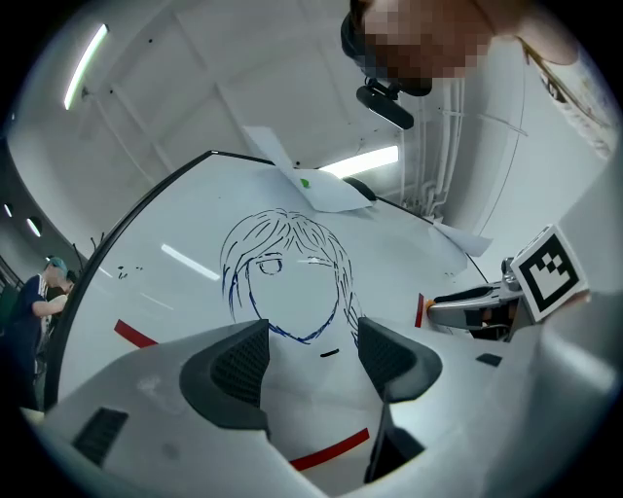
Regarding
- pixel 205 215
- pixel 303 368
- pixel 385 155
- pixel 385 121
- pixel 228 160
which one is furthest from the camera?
pixel 385 121

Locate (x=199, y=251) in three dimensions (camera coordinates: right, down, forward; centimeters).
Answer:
(-11.6, 0.3, 12.7)

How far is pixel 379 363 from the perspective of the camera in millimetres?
64

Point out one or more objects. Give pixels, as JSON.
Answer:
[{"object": "person", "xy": [41, 291]}]

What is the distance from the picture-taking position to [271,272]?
14.3cm

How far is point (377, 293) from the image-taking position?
0.174 m

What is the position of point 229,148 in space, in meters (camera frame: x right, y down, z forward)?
(-1.248, -1.484, 1.743)

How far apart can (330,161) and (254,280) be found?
248.5 centimetres

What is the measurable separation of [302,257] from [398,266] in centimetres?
17.3

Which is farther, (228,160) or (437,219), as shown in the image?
(437,219)

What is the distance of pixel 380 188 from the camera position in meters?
2.426

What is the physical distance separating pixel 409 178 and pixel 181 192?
122.53 inches

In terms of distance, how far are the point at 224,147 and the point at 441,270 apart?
104.89 inches

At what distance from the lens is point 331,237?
0.719 ft

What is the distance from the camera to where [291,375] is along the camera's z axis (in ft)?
0.286

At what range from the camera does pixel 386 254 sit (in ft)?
0.807

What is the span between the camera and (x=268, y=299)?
0.123 metres

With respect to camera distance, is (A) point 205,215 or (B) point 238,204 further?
(B) point 238,204
